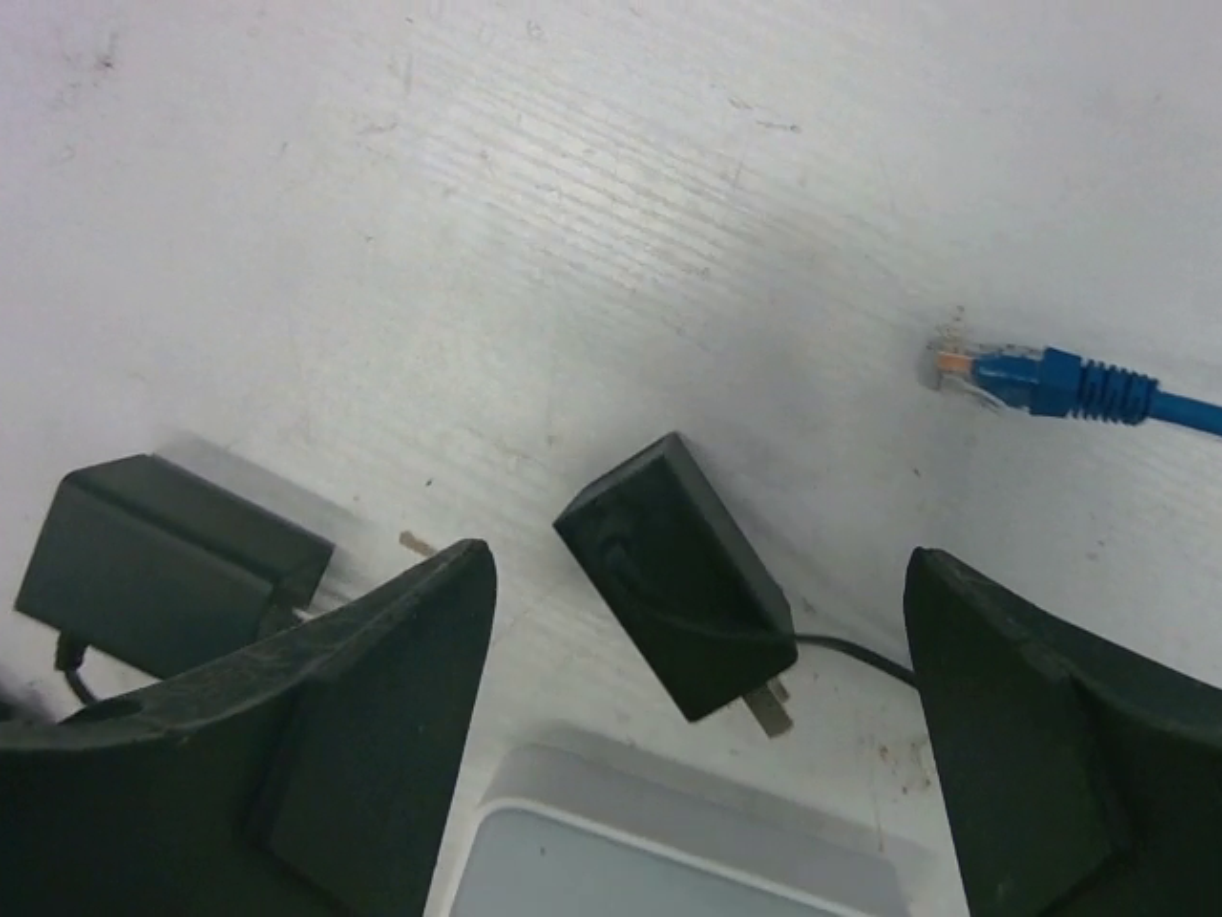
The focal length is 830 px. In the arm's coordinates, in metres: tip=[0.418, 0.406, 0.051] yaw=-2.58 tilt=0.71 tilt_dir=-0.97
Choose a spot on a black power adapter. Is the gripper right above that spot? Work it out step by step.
Black power adapter: pixel (655, 539)
Going straight down, the gripper lands at: (698, 550)
Offset right in the image ~ -0.008 m
Offset up in the image ~ 0.003 m
Image right, in the arm's axes = (cos(yaw), sin(yaw)) = (cos(-2.58), sin(-2.58)) = (-0.846, -0.533)
Image up, in the arm's axes = (-sin(yaw), cos(yaw)) = (0.533, -0.846)
Move = offset right * image right + offset up * image up = -0.008 * (-0.846, -0.533) + 0.003 * (0.533, -0.846) = (0.008, 0.002) m
New position = tip + move = (0.418, 0.406) + (0.008, 0.002) = (0.426, 0.408) m
Distance to move = sqrt(0.008**2 + 0.002**2) = 0.008 m
Lined up (within 0.02 m)? 0.008 < 0.02, so yes
